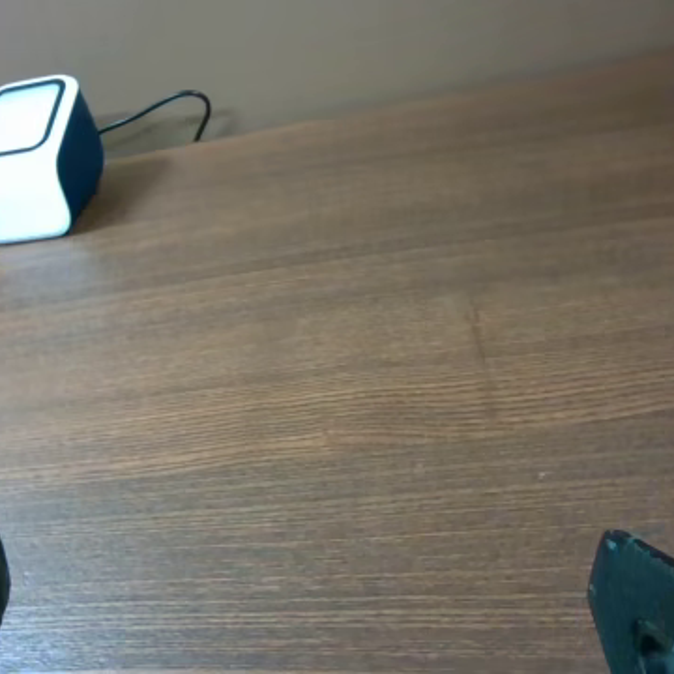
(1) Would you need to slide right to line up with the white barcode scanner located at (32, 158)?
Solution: no
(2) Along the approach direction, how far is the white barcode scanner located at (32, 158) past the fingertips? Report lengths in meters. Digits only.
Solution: 0.389
